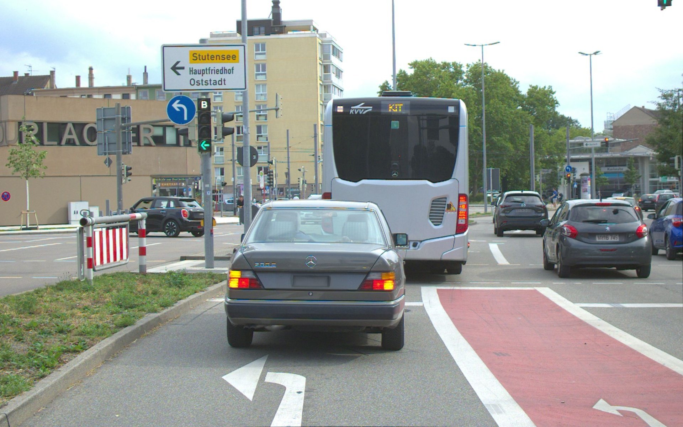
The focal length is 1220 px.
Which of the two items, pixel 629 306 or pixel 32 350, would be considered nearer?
pixel 32 350

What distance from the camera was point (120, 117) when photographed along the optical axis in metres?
60.8

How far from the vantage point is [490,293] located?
18965 mm

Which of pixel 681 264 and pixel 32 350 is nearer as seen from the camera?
pixel 32 350

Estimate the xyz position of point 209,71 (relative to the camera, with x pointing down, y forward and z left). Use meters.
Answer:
(-2.74, 24.46, 2.60)

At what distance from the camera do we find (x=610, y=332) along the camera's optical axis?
13608 mm

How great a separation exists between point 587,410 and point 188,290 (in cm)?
965

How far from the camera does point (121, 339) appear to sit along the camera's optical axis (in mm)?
11476

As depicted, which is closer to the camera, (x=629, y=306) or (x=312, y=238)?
(x=312, y=238)

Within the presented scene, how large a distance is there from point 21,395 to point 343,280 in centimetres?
316

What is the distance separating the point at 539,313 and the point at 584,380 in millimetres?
5780

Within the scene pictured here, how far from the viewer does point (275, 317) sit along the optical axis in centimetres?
1045

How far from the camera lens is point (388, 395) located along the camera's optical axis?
9.23 meters

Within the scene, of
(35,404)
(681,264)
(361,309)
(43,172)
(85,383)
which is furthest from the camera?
(43,172)

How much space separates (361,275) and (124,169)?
65328mm

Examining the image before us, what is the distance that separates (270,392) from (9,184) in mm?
63682

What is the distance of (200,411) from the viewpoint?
336 inches

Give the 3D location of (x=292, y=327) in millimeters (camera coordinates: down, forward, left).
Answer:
(1010, 10456, 397)

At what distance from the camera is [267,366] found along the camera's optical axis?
1063 cm

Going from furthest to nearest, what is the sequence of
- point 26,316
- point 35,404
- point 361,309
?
1. point 26,316
2. point 361,309
3. point 35,404

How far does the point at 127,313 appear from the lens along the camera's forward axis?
45.1 ft

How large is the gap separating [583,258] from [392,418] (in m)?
14.1

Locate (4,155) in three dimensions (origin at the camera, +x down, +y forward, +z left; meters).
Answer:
(-3.04, 69.64, 19.12)
